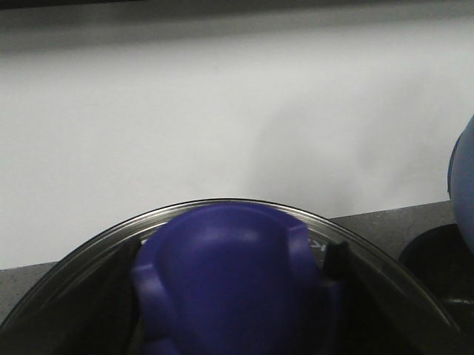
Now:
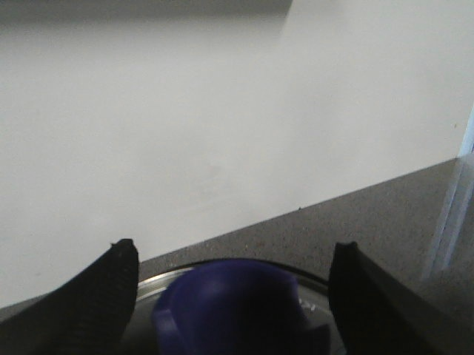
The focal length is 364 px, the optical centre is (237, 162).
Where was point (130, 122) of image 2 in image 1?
[372, 107]
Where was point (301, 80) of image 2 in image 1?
out of view
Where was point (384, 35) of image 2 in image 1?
out of view
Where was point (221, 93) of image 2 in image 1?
[452, 85]
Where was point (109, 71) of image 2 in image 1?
[369, 65]
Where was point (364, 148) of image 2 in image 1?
out of view
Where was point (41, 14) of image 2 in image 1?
[335, 22]
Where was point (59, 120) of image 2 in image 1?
[323, 103]
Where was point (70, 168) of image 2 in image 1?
[320, 139]
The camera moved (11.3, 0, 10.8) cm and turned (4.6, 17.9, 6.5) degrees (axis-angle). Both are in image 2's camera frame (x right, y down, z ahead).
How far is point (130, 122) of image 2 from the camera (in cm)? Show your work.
Same point in image 1: (372, 107)
Lens distortion: small
Without the rotation = (372, 107) rotated by (-4.6, -17.9, -6.5) degrees = (247, 131)
Parallax in x = 247 - 130 = 117 px
Pixels from centre = 247 - 237 = 10 px
Depth = (focal length · move right - pixels from centre · move ahead) / parallax = (364 · 11.3 - 10 · 10.8) / 117 = (4113.2 - 108) / 117 = 4005.2 / 117 = 34.2 cm
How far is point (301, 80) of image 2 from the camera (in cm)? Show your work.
Same point in image 1: out of view, so can't triangulate
Estimated depth ≈ 42.6 cm
